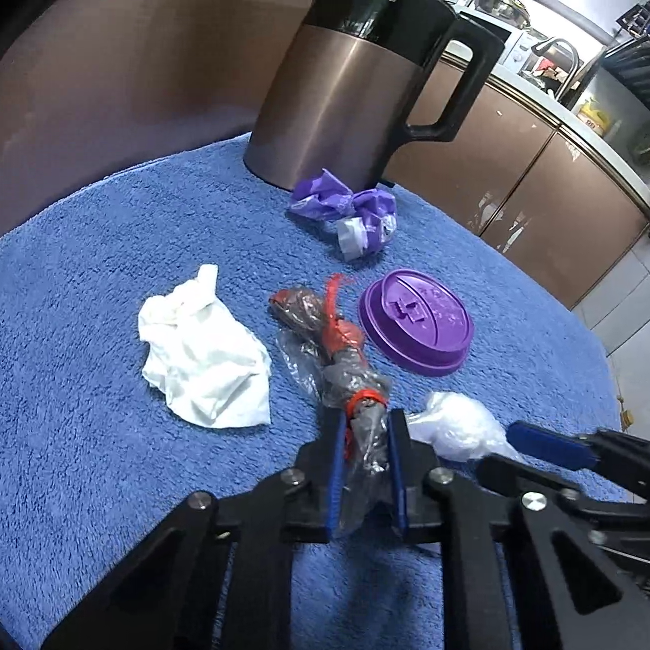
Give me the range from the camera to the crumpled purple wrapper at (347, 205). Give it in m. approximately 0.208 m
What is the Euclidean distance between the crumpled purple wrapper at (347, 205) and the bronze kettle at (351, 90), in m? approximately 0.116 m
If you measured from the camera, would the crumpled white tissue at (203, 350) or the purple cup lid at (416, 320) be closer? the crumpled white tissue
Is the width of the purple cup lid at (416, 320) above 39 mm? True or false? true
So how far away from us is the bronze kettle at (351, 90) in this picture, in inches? approximately 7.9 in
